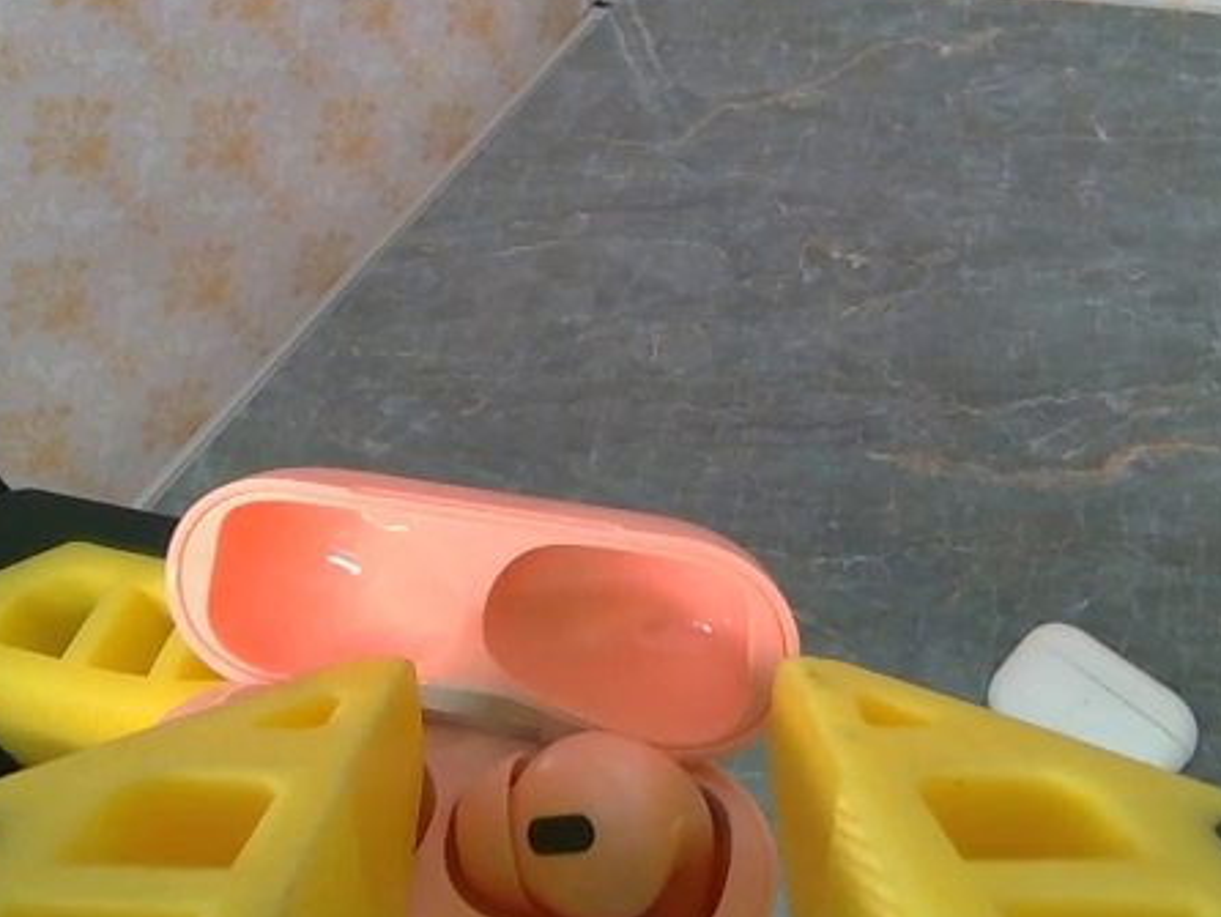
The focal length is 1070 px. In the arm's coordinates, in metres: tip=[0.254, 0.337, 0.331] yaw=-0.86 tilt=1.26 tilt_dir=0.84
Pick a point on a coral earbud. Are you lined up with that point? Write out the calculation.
Coral earbud: at (589, 830)
Spot straight below the gripper: (606, 716)
Gap right in the picture ≈ 0.000 m
Gap up in the picture ≈ -0.011 m
Picture right, in the arm's axes = (cos(yaw), sin(yaw)) = (cos(-0.86), sin(-0.86)) = (0.652, -0.758)
Picture up, in the arm's axes = (-sin(yaw), cos(yaw)) = (0.758, 0.652)
Move = gap right * picture right + gap up * picture up = 0.000 * (0.652, -0.758) + (-0.011) * (0.758, 0.652) = (-0.008, -0.007) m
New position = tip + move = (0.254, 0.337) + (-0.008, -0.007) = (0.246, 0.330) m
Distance to move = sqrt((-0.008)^2 + (-0.007)^2) = 0.011 m
Lined up (within 0.02 m)? 0.011 < 0.02, so yes
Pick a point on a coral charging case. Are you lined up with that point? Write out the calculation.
Coral charging case: at (631, 625)
Spot straight below the gripper: (606, 716)
Gap right in the picture ≈ 0.002 m
Gap up in the picture ≈ 0.010 m
Picture right, in the arm's axes = (cos(yaw), sin(yaw)) = (cos(-0.86), sin(-0.86)) = (0.652, -0.758)
Picture up, in the arm's axes = (-sin(yaw), cos(yaw)) = (0.758, 0.652)
Move = gap right * picture right + gap up * picture up = 0.002 * (0.652, -0.758) + 0.010 * (0.758, 0.652) = (0.009, 0.005) m
New position = tip + move = (0.254, 0.337) + (0.009, 0.005) = (0.263, 0.342) m
Distance to move = sqrt(0.009^2 + 0.005^2) = 0.010 m
Lined up (within 0.02 m)? 0.010 < 0.02, so yes
